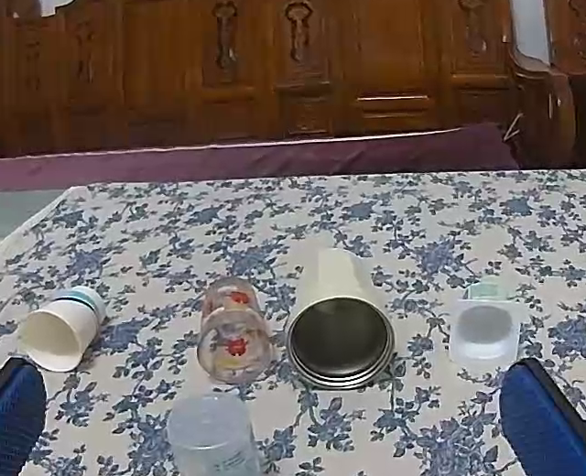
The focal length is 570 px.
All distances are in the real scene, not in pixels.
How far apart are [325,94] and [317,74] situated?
0.06 meters

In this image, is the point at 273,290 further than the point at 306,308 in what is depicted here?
Yes

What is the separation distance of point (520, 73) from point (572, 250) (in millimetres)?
742

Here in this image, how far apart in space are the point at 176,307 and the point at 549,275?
430mm

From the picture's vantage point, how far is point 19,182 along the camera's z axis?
4.894 ft

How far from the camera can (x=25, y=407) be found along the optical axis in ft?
0.34

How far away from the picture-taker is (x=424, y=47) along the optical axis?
1462 millimetres

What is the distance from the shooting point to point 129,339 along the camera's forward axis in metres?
0.58

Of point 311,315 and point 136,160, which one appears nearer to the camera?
point 311,315

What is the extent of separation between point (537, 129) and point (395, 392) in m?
0.85

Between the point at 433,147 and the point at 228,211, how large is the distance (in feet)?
2.27

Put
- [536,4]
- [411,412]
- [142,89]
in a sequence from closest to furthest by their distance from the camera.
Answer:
[411,412]
[536,4]
[142,89]

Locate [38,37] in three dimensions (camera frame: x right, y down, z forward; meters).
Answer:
(-0.864, -0.675, 1.696)

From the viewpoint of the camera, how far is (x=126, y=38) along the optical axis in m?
1.64

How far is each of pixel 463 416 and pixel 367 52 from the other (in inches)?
49.42

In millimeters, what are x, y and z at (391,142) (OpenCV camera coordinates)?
(254, -244, 1425)

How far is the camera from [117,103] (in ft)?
5.53

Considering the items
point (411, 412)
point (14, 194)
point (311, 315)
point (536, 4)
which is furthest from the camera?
point (536, 4)

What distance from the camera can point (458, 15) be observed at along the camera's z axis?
1.42 meters

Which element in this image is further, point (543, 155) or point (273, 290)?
point (543, 155)

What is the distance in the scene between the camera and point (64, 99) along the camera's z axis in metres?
1.72

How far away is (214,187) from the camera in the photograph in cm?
95.4

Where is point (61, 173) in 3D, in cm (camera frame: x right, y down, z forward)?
(-66.7, -18.2, 152.7)
